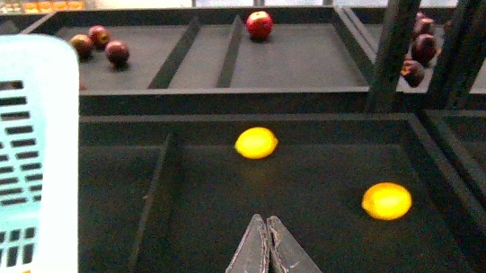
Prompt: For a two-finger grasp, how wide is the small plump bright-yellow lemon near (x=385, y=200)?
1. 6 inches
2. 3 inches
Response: 2

